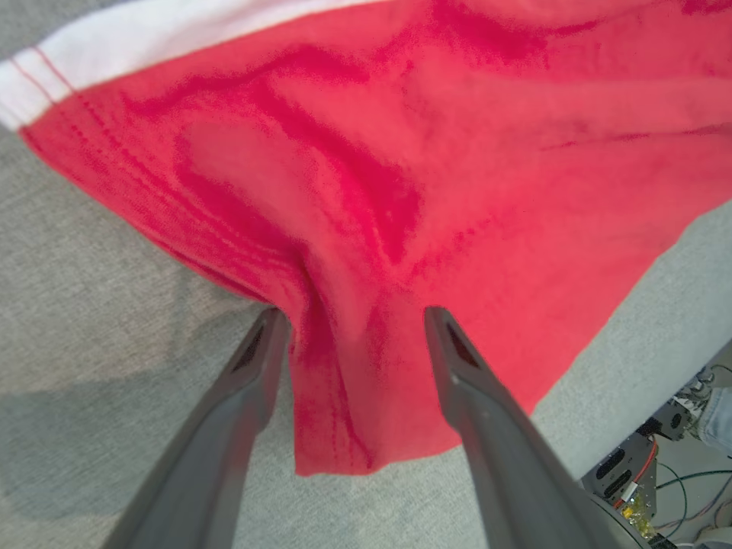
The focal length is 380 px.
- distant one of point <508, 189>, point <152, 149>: point <508, 189>
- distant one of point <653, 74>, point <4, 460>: point <653, 74>
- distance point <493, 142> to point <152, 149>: 4.6 inches
